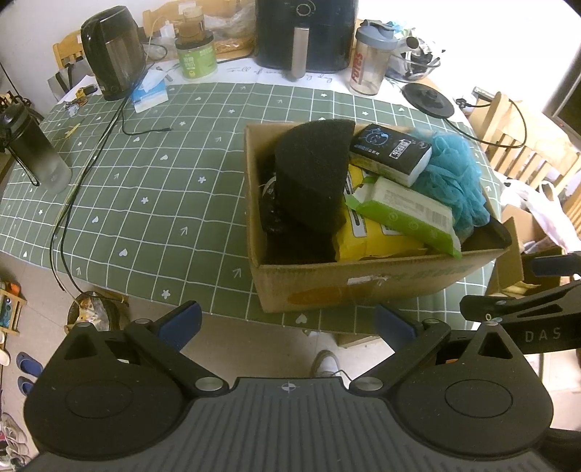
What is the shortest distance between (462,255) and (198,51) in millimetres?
645

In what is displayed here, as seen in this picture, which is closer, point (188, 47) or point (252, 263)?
point (252, 263)

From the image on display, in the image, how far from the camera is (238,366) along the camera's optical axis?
939 mm

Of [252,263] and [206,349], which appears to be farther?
[206,349]

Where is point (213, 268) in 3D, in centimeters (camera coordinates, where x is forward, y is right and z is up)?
(35.6, -10.2, -3.8)

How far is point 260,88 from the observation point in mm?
543

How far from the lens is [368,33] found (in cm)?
39.6

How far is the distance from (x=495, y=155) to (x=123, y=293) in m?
0.915

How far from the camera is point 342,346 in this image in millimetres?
953

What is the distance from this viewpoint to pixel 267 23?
1.526 ft

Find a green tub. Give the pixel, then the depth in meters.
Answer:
[195, 58], 0.502 meters

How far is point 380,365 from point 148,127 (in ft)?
1.930

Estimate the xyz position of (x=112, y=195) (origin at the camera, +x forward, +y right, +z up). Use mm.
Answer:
(406, -316, 82)

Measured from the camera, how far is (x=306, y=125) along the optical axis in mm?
241

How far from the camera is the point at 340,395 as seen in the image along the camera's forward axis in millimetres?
55

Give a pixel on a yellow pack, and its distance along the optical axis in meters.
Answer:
[370,243], 0.217 meters

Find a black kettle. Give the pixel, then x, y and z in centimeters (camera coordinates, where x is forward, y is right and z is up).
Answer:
(112, 54), at (43.0, -42.7, 45.3)

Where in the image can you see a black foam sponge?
[313,178]

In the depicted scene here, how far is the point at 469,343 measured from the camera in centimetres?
6.7

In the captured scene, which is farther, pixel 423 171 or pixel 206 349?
pixel 206 349

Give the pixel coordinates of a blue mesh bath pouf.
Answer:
(454, 174)

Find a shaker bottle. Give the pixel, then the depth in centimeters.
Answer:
[370,58], 44.4 centimeters

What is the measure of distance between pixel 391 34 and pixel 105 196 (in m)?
0.627
